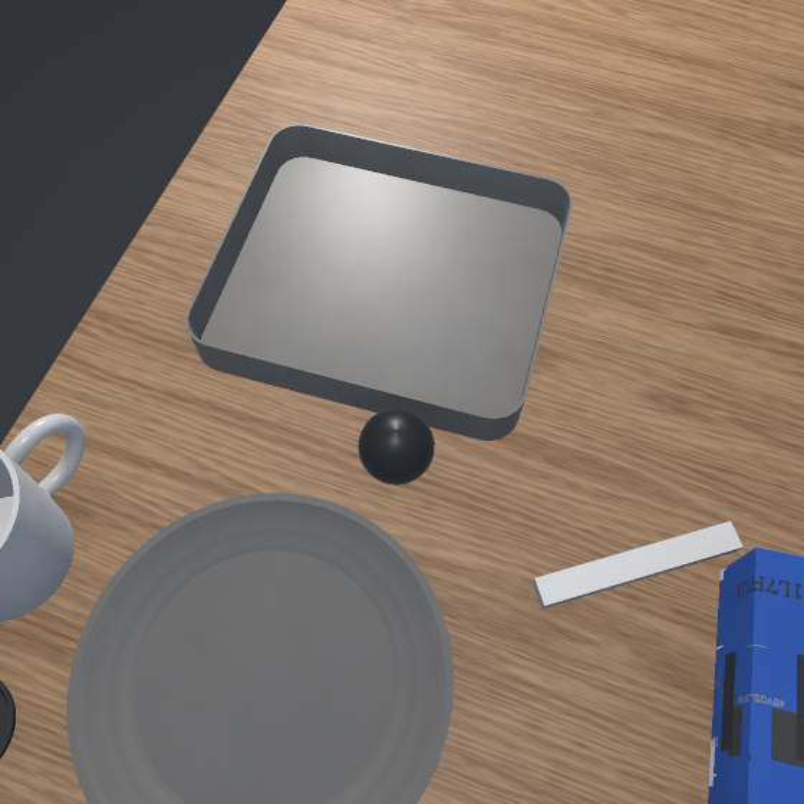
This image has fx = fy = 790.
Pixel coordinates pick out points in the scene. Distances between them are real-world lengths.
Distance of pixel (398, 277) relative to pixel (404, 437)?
about 13.6cm

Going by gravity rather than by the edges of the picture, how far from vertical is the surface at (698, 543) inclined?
about 90°

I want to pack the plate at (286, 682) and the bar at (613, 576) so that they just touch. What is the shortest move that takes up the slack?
about 5.3cm

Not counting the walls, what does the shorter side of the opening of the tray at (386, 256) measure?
about 17.5cm

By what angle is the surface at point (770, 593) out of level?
about 0°

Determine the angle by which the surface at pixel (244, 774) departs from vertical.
about 90°

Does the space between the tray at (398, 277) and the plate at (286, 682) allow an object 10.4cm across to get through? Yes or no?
no

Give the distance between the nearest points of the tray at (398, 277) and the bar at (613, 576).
about 8.5cm

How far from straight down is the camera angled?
about 26°

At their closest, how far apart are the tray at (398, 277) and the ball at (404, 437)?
about 0.5cm

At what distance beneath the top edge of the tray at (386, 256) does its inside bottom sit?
about 3.0cm

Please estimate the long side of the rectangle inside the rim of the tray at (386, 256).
about 20.2cm

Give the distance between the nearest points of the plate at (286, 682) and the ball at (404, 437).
about 2.1cm

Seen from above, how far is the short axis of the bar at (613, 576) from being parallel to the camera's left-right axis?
about 74°

